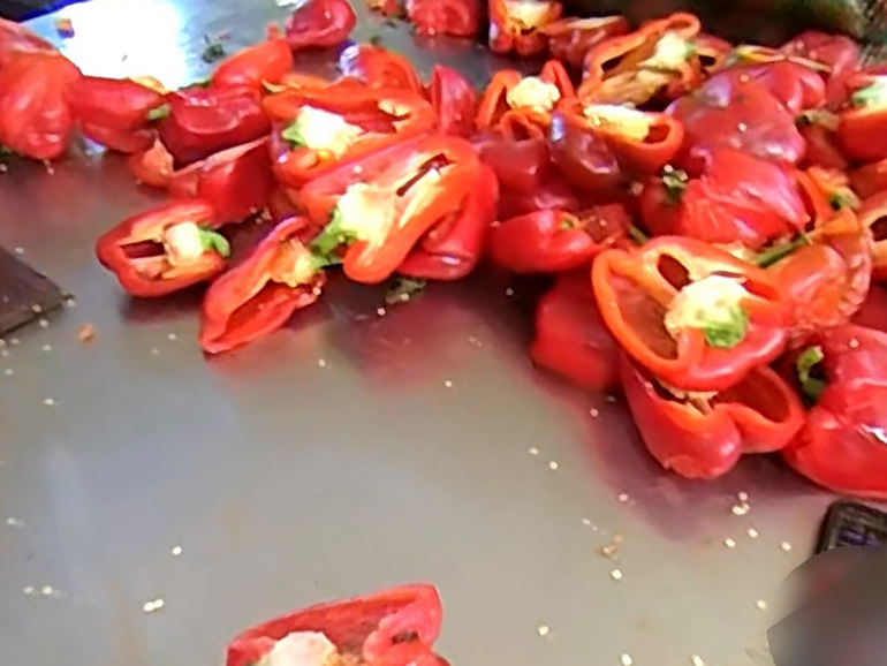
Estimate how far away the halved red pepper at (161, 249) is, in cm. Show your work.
Opposite edges: (101, 264), (217, 220)
Actual size ≈ 9.2 cm
Apparent size = √((217 − 101)² + (264 − 220)²) = 124 px
Focal length ≈ 800 px
Distance = focal length × actual size / apparent size = 800 × 9.2 / 124 = 59.4 cm
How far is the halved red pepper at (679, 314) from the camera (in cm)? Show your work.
Opposite edges: (600, 313), (791, 313)
Actual size ≈ 11.6 cm
Apparent size = 791 − 600 = 191 px
Distance = focal length × actual size / apparent size = 800 × 11.6 / 191 = 48.6 cm
